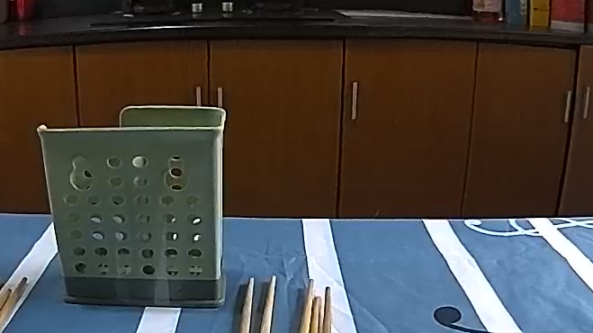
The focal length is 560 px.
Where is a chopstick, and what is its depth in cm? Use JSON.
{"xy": [266, 316], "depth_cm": 41.1}
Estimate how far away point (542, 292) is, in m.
0.446
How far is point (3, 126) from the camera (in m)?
1.539
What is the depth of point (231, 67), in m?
1.543
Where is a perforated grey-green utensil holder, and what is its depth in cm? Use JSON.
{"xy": [136, 190], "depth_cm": 39.5}
